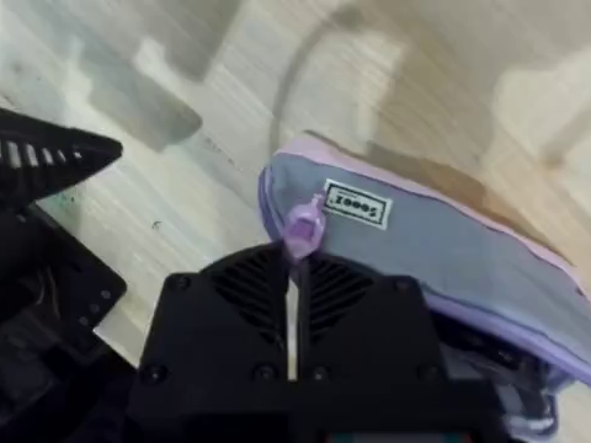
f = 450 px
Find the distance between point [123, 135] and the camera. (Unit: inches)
13.1 in
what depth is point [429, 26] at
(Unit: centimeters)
25.9 cm
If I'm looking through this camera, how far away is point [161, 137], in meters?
0.325 m
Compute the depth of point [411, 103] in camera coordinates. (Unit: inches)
10.9 in
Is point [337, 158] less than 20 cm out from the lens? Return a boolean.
False
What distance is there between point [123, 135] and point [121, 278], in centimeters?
12.5 cm
